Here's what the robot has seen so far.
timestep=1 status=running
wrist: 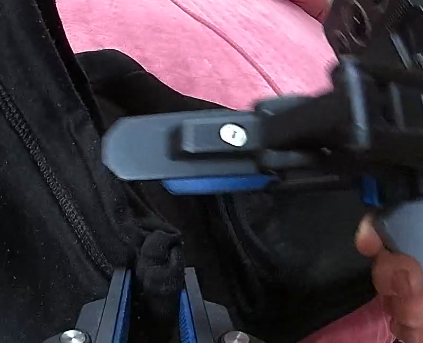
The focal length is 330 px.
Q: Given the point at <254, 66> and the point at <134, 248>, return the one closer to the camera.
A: The point at <134, 248>.
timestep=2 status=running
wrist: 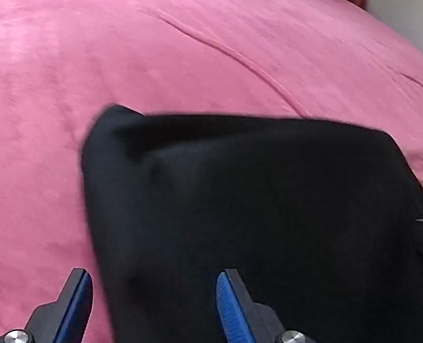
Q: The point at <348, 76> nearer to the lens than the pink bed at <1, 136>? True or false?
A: false
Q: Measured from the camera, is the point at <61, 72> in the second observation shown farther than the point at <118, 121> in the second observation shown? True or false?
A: true
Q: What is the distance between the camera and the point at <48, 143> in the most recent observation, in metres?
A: The depth is 0.264 metres.
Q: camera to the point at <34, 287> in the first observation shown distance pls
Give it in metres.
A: Around 0.120 metres.
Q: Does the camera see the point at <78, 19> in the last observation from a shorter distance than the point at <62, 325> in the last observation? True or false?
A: false
